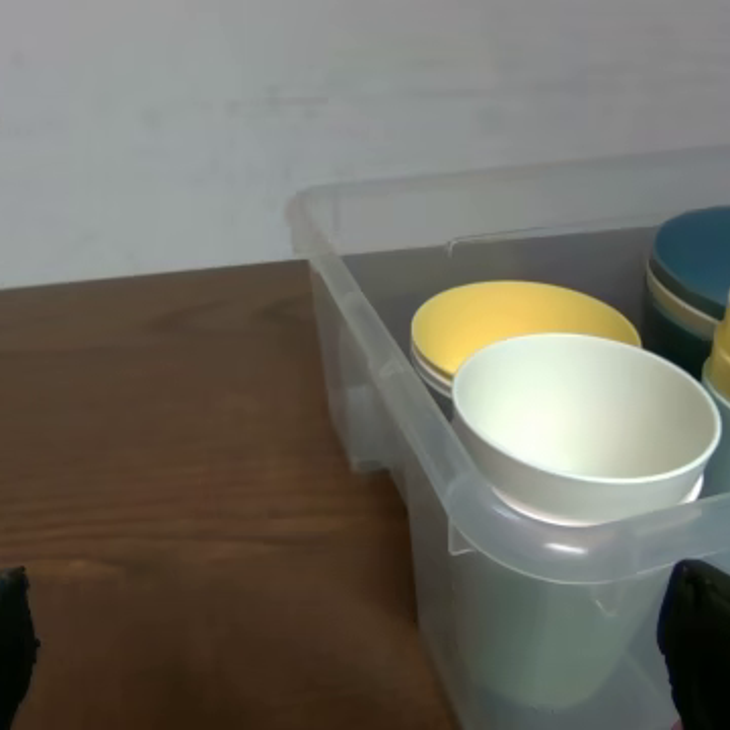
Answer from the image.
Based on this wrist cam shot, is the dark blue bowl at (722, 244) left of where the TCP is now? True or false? false
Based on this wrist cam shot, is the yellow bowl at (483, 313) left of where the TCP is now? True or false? false
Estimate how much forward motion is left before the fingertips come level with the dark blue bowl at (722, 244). 33.6 centimetres
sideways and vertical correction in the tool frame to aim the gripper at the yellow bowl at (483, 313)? 8.7 centimetres to the right / 6.7 centimetres down
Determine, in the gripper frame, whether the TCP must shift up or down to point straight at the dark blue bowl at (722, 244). down
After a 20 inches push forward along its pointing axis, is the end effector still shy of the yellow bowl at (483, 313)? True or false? false
